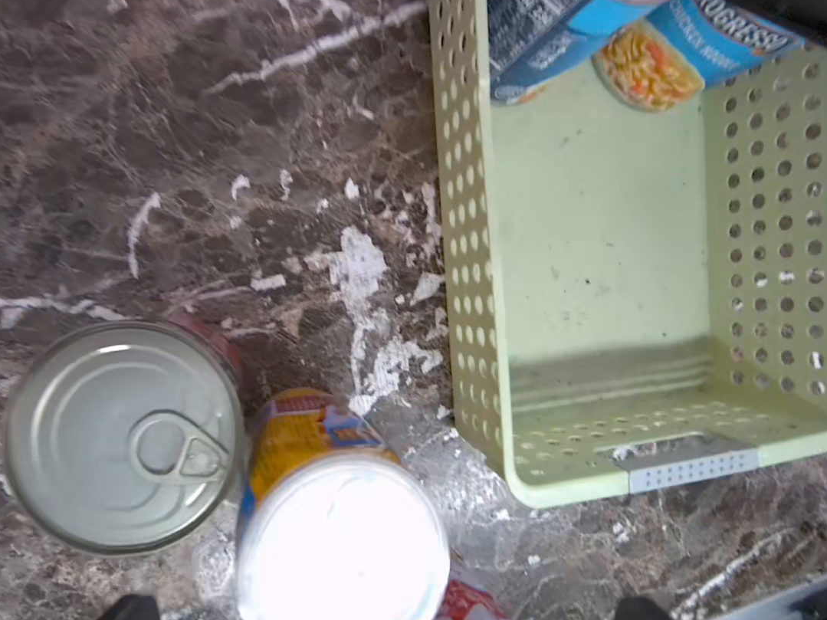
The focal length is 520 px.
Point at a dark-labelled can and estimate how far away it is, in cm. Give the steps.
Location: (122, 430)
Opposite edges: (116, 322), (132, 552)
Size in the image = √((132 - 116)² + (552 - 322)²) = 231 px
Physical size ≈ 7.3 cm
Depth = focal length × physical size / size in the image = 520 × 7.3 / 231 = 16.4 cm
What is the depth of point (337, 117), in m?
0.29
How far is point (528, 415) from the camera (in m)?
0.32
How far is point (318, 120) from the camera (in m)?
0.29
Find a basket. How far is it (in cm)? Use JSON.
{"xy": [648, 241], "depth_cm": 33.9}
